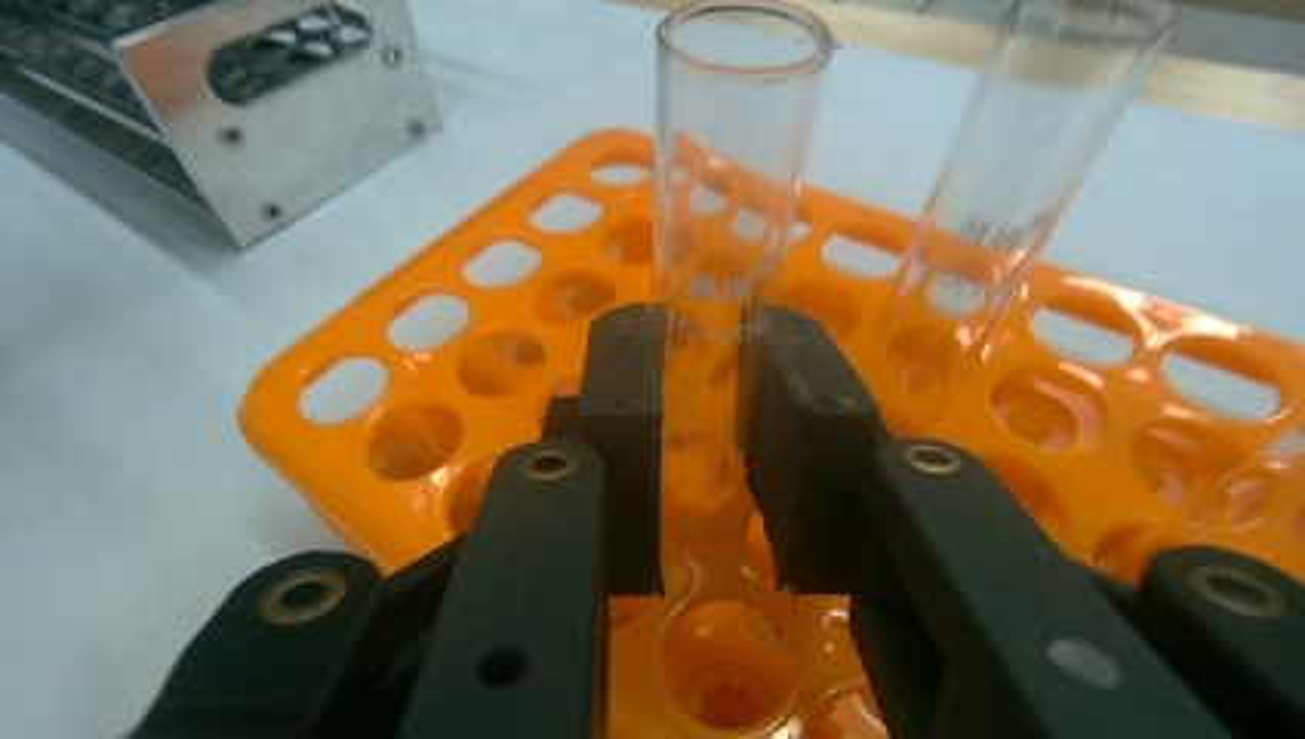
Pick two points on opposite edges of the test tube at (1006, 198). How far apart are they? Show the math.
Actual span ~ 1.4 cm
Opposite edges: (946, 164), (1053, 225)
Span in pixels = sqrt((1053 - 946)**2 + (225 - 164)**2) = 123 px
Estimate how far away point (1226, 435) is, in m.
0.11
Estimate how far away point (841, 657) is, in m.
0.08
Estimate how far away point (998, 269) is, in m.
0.08
